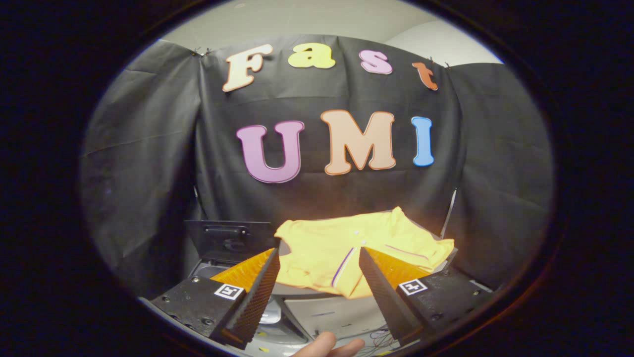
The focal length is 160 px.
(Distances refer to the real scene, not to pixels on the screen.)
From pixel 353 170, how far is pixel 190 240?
2.639 feet

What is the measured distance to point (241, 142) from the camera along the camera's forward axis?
62.7 centimetres

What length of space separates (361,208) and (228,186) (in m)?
0.65

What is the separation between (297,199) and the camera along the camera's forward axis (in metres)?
0.72

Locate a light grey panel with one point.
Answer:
[327,310]

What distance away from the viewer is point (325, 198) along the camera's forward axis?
0.72m

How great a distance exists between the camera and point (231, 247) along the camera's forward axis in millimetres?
467

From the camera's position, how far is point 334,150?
64.3 cm

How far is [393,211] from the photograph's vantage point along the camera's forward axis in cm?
41.1

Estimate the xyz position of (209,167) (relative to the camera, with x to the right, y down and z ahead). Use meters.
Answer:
(-0.508, -0.090, 0.611)

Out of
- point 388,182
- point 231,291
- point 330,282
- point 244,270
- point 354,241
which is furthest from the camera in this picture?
point 388,182

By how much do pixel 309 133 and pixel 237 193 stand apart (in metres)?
0.46

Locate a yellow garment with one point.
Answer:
(346, 248)

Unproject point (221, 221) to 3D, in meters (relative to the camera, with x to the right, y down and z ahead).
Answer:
(-0.326, 0.139, 0.450)

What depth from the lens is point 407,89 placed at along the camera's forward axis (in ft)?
1.96

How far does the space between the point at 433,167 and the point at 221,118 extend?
1086 millimetres

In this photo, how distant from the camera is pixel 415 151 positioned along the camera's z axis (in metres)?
0.69

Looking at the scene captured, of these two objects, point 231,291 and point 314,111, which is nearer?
point 231,291

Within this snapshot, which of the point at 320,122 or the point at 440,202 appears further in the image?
the point at 440,202
